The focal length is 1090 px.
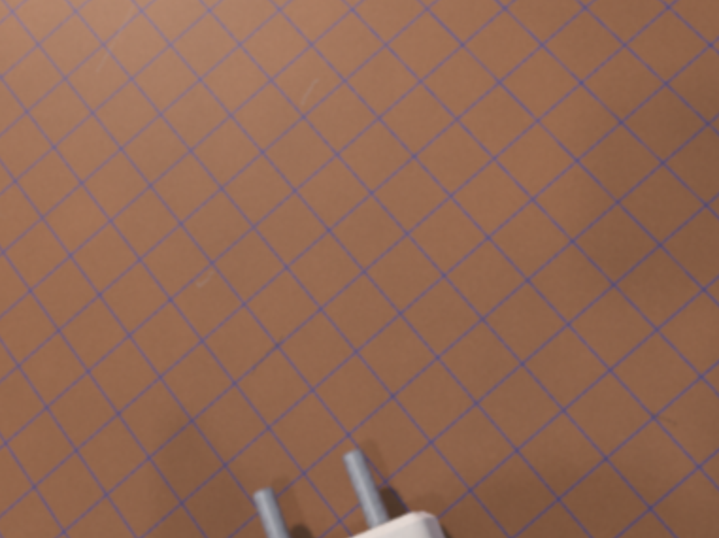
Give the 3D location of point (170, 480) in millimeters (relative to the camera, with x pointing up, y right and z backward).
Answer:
(-43, -39, -225)

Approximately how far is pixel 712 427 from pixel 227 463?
95 mm

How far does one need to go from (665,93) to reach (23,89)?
0.471 ft

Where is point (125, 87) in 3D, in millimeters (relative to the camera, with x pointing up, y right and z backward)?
(41, -53, -247)

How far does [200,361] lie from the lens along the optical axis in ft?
0.75

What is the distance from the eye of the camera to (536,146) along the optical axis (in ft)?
0.73

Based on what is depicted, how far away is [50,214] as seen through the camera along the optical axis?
244 mm

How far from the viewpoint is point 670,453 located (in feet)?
0.68

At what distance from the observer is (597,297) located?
21.5 centimetres

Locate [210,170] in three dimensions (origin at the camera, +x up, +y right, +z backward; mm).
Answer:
(21, -33, -238)

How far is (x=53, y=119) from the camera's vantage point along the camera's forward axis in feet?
0.82

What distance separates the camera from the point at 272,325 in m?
0.23

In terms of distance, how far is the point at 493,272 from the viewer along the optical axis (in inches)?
8.66

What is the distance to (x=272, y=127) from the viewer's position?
23.7 centimetres
